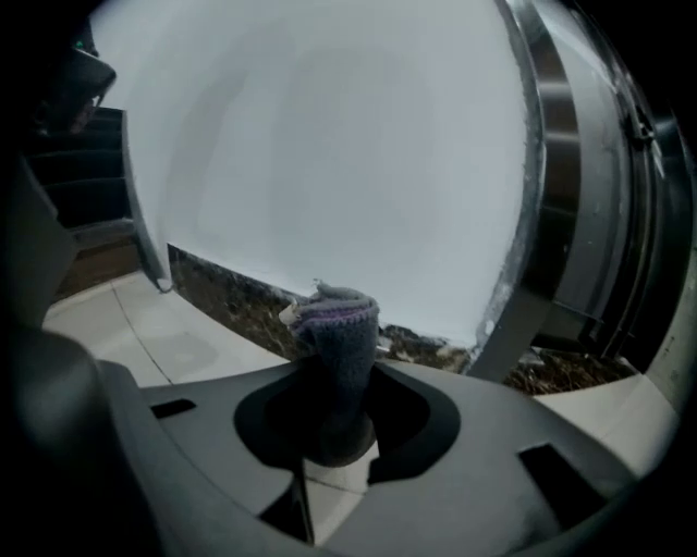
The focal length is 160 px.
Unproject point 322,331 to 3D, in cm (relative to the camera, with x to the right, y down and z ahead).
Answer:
(-1.3, 2.9, 7.8)

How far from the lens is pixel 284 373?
69mm

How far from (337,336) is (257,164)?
242mm

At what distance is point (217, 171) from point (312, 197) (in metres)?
0.189

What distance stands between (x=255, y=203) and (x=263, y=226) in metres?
0.035

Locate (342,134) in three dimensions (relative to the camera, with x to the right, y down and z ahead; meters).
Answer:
(-0.008, -0.159, 0.155)

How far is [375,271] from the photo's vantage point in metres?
0.188

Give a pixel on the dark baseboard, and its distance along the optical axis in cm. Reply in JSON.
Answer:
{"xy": [235, 293], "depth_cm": 21.9}

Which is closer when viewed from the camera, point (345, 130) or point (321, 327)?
point (321, 327)

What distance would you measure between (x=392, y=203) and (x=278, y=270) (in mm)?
169

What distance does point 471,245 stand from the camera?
0.159m

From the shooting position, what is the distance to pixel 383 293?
0.622ft

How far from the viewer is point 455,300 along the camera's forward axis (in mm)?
175

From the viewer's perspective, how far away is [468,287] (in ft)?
0.557

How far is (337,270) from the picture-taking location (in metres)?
0.197

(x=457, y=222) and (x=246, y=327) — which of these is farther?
(x=246, y=327)

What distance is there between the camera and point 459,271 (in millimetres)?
169
